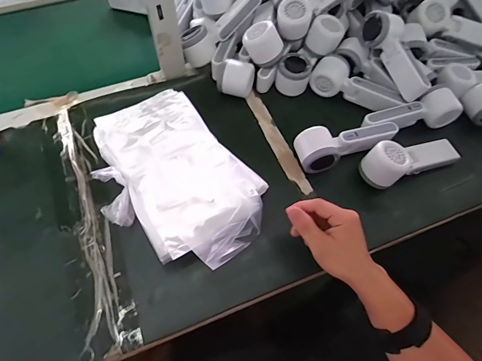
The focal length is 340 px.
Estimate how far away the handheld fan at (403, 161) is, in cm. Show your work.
Edges: (360, 175), (449, 141)
Physical span ≈ 14.7 cm
Span in pixels = √((449 − 360)² + (175 − 141)²) = 95 px
Depth = focal length × physical span / span in pixels = 340 × 14.7 / 95 = 52.6 cm
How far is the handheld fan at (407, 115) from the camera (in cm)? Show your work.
Edges: (361, 126), (453, 93)
Physical span ≈ 15.8 cm
Span in pixels = √((453 − 361)² + (126 − 93)²) = 98 px
Depth = focal length × physical span / span in pixels = 340 × 15.8 / 98 = 54.8 cm
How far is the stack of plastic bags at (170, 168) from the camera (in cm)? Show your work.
Edges: (117, 110), (234, 256)
Physical span ≈ 26.9 cm
Span in pixels = √((234 − 117)² + (256 − 110)²) = 187 px
Depth = focal length × physical span / span in pixels = 340 × 26.9 / 187 = 48.9 cm
